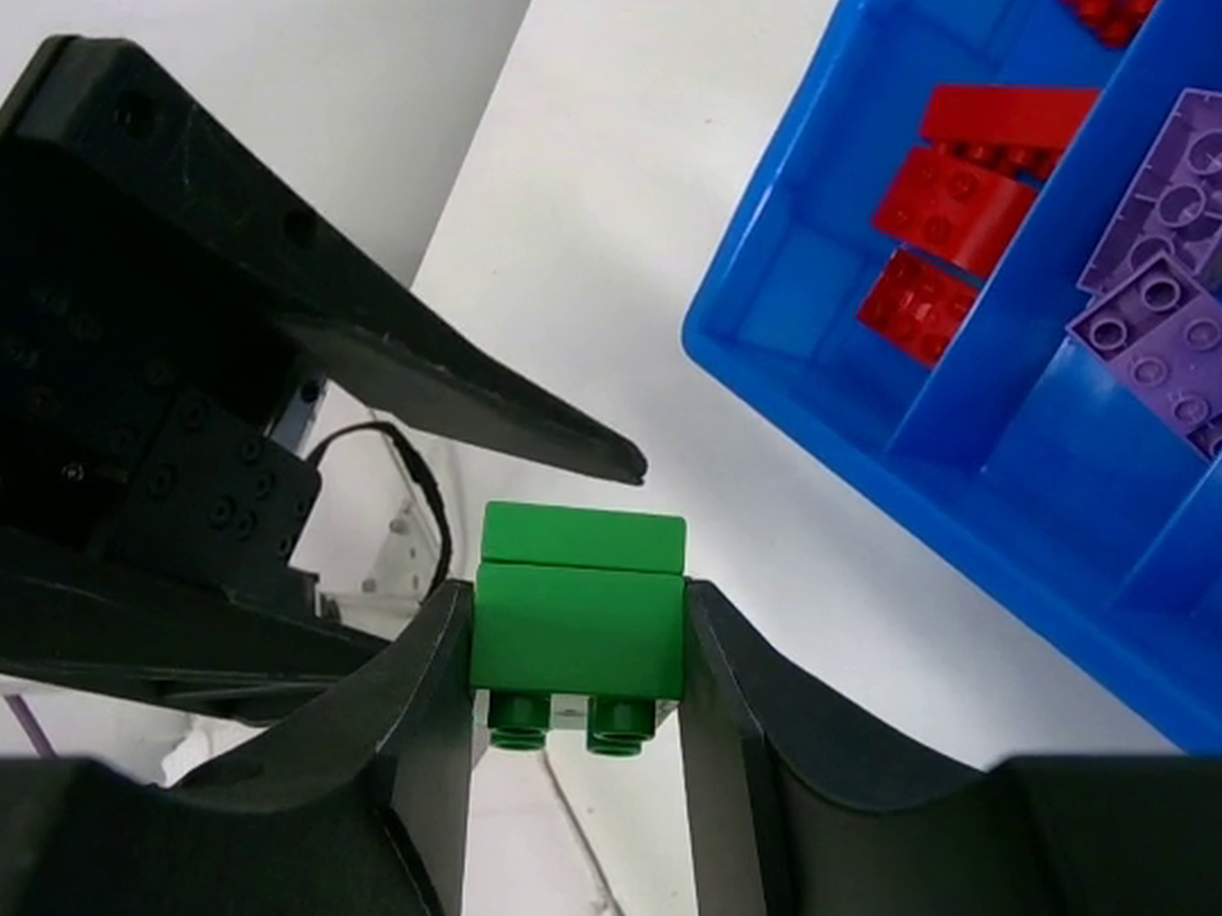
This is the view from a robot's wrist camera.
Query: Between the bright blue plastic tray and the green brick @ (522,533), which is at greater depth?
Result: the bright blue plastic tray
